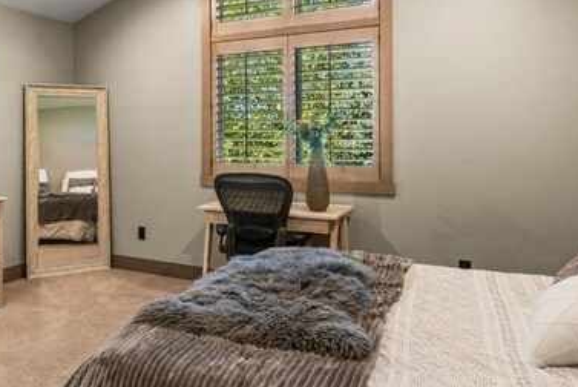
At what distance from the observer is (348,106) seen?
150 inches

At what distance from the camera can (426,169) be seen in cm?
367

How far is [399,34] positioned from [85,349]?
121 inches

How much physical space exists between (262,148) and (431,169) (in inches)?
53.0

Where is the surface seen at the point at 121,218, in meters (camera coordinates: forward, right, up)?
(4.58, -1.67, -0.25)

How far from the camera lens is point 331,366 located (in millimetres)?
1285

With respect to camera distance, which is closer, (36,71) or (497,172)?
(497,172)

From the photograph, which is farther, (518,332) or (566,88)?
(566,88)

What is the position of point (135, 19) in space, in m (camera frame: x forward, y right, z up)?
(4.36, -1.47, 1.67)

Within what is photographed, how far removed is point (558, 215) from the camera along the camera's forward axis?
3438 millimetres

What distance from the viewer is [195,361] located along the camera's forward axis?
1.25 metres

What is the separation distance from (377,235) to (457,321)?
6.91 ft

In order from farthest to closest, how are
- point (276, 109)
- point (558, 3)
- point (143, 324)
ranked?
point (276, 109)
point (558, 3)
point (143, 324)

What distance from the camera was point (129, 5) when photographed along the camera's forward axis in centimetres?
437

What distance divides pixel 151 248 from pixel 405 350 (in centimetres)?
346

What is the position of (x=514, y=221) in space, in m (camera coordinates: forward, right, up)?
(3.53, 1.52, -0.19)

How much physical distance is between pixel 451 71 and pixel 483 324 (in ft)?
7.65

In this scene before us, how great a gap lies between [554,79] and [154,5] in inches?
129

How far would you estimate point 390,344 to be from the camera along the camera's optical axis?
4.87ft

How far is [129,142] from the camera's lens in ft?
14.7

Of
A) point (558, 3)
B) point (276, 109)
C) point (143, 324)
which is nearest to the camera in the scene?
point (143, 324)

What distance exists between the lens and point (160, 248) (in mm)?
4450
